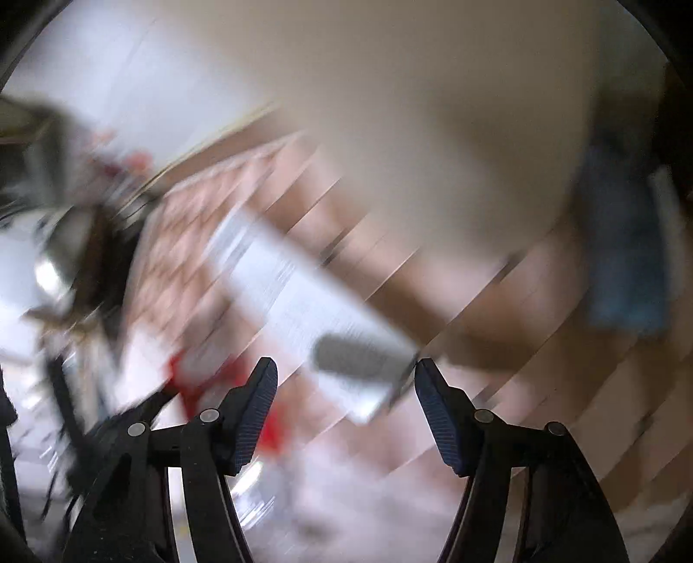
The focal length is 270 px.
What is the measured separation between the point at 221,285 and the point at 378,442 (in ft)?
0.72

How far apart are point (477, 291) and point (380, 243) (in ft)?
0.25

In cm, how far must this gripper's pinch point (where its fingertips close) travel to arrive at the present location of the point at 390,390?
5.1

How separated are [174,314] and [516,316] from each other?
387 millimetres

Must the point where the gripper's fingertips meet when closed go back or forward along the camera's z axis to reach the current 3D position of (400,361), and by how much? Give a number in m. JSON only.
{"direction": "forward", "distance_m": 0.034}

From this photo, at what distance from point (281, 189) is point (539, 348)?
0.26 meters

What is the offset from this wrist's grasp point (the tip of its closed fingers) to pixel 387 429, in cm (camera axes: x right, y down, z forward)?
(2.6, 5.2, 2.8)

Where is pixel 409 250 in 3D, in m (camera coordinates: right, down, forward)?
(0.043, -0.027, 0.176)

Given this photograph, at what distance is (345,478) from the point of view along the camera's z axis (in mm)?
160

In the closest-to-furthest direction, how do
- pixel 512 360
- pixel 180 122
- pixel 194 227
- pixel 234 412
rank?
1. pixel 234 412
2. pixel 512 360
3. pixel 180 122
4. pixel 194 227

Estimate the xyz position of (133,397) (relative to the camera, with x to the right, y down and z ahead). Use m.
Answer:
(-0.401, 0.199, 0.365)

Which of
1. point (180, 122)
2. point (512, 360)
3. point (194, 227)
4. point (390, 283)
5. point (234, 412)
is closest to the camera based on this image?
point (234, 412)

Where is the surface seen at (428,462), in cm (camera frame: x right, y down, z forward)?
(5.2, 10.5, 13.7)

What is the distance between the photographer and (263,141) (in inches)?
10.87

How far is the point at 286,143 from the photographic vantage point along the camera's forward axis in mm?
267

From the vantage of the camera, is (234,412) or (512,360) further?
(512,360)

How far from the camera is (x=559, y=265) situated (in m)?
0.13

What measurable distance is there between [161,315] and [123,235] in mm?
306

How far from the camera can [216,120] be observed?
259 mm

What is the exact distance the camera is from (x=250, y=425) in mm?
76

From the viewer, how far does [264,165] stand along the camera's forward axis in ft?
0.93

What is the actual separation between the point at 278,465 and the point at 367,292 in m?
0.16

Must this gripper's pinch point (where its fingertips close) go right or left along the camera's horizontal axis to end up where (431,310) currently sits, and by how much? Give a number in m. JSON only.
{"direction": "right", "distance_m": 0.053}

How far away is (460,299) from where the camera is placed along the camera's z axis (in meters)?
0.15

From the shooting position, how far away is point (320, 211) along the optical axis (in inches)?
8.76

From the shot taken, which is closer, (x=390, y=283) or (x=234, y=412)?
(x=234, y=412)
